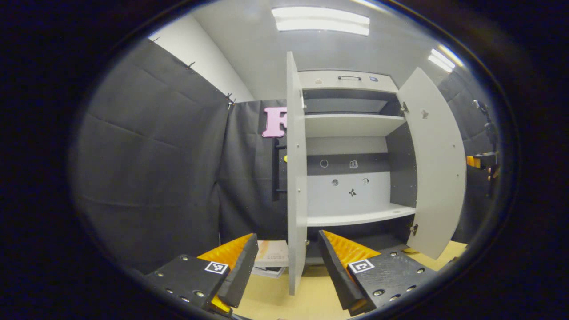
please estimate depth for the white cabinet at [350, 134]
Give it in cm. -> 71.7
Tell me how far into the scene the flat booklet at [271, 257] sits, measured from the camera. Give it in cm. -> 53.9
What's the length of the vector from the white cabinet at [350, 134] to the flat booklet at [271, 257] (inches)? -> 33.1
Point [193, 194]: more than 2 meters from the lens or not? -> No.
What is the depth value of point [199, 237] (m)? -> 0.716
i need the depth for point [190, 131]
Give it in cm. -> 83.2
